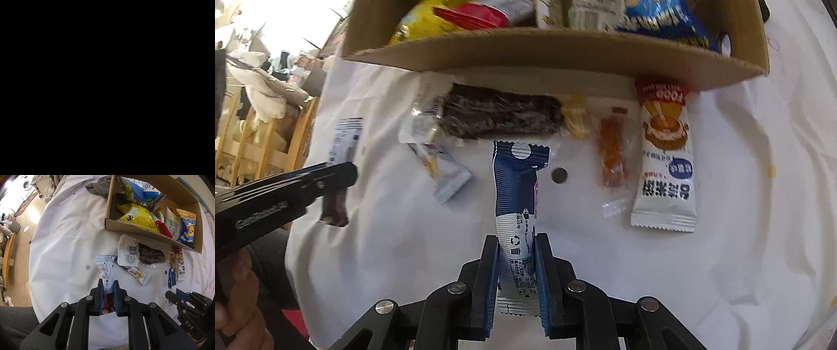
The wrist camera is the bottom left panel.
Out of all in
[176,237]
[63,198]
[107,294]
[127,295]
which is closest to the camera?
[127,295]

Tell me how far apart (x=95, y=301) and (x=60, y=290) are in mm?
120

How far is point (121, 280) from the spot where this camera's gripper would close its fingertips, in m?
0.045

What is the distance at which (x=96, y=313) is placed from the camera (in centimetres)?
6.4

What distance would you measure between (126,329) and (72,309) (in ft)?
0.482

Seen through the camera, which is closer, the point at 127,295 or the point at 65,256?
the point at 127,295

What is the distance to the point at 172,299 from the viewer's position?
0.114m

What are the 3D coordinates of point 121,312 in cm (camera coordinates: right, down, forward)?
(1.2, 4.5, 6.3)

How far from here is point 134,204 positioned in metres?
0.132

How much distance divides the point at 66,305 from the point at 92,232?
0.158 m

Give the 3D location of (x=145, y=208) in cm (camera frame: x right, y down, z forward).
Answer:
(7.7, -11.2, 13.4)

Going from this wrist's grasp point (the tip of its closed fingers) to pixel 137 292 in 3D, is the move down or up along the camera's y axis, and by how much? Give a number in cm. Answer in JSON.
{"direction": "down", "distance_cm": 3.1}

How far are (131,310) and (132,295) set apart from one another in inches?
4.35

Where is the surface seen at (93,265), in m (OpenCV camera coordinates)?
(-0.030, 0.008, 0.165)

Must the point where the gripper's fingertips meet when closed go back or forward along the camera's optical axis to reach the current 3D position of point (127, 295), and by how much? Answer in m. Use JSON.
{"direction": "back", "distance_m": 0.045}

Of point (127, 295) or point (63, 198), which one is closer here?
point (127, 295)

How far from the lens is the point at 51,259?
158mm

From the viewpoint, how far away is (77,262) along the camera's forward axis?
0.164 metres

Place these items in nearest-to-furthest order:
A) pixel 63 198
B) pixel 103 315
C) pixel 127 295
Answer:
pixel 127 295 → pixel 103 315 → pixel 63 198

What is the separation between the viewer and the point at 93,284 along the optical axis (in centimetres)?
16.2

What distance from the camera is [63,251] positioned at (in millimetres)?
163

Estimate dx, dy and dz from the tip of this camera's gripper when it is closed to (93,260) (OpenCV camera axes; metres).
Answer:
(-0.029, -0.036, 0.036)

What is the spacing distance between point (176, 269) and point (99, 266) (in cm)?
22.1

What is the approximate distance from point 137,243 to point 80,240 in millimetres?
128

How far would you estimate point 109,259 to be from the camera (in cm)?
12.2

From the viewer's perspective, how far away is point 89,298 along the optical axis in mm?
76

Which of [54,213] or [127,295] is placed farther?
[54,213]
